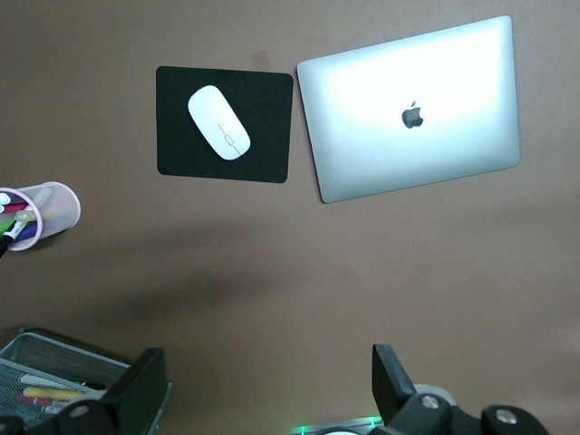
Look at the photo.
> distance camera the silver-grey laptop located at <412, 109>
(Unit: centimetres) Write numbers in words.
Fifty-one centimetres.
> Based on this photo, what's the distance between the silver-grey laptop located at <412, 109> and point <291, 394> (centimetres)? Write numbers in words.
Fifty-three centimetres.
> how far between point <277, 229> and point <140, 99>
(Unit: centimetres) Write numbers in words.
Twenty-nine centimetres.
